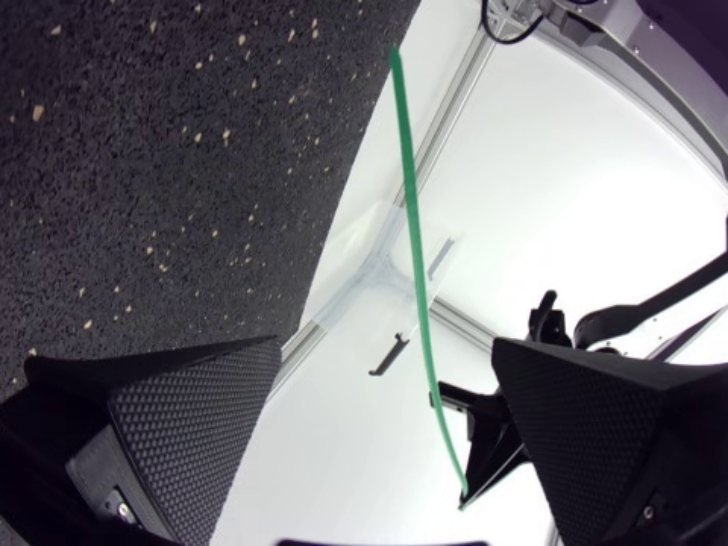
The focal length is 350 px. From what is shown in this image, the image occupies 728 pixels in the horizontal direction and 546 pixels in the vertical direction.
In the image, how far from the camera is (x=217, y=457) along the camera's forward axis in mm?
74

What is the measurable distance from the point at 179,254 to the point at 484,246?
70.7cm

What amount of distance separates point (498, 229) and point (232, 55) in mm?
707

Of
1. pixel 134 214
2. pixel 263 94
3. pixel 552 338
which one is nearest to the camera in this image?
pixel 134 214

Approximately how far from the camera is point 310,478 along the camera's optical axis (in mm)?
548

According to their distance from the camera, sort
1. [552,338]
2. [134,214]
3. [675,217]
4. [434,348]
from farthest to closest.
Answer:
[434,348], [675,217], [552,338], [134,214]

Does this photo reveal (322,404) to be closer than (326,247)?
No

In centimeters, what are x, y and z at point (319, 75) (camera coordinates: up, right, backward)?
(14.0, -3.4, -21.6)

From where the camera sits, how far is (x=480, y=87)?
0.59 meters

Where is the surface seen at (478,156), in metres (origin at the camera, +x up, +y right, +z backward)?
(0.246, 0.241, -0.674)

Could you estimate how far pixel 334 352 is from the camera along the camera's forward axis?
0.76m

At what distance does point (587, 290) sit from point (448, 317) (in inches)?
14.75

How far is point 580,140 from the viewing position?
545mm

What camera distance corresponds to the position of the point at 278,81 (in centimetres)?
18.5

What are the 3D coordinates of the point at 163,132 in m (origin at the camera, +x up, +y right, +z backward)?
(0.065, -0.098, -0.136)

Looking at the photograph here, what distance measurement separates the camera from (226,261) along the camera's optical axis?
264 millimetres

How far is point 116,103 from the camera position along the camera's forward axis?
0.10 meters

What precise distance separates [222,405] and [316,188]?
285 mm

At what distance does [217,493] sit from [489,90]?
72.1cm

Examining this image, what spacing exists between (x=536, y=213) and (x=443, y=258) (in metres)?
0.23

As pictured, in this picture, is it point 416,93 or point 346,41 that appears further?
point 416,93

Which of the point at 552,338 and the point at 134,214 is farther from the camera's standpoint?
the point at 552,338

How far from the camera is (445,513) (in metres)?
0.56
